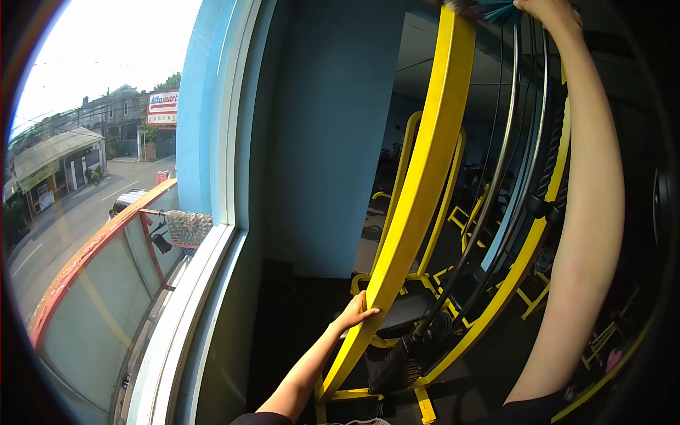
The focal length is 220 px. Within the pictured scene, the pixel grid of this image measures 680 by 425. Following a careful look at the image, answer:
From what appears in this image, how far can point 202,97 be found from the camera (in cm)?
128.6

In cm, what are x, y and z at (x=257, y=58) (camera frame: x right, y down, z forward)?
(-41.3, -75.5, 87.2)

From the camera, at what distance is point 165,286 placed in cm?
141.6

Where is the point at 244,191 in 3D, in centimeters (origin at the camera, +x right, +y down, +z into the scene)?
(-52.3, -8.4, 114.0)

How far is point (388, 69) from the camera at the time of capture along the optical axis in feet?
4.560

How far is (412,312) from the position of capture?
128.7 centimetres

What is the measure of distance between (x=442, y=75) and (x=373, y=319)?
0.606m

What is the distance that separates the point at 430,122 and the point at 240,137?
3.156 ft

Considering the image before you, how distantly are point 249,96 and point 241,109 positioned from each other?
0.077m

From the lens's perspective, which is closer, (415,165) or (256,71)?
(415,165)

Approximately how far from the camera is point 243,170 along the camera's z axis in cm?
109.9

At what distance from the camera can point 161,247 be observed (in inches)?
49.71

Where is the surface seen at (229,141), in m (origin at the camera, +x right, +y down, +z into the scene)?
(-0.569, -0.340, 0.999)

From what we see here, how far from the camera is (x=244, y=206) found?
1178 millimetres

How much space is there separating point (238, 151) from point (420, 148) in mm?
957

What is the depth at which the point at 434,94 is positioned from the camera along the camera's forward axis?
34.5cm

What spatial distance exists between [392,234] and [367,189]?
142.2 centimetres

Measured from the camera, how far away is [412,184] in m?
0.410

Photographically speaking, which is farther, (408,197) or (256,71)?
(256,71)

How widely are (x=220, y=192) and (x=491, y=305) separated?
1489 millimetres
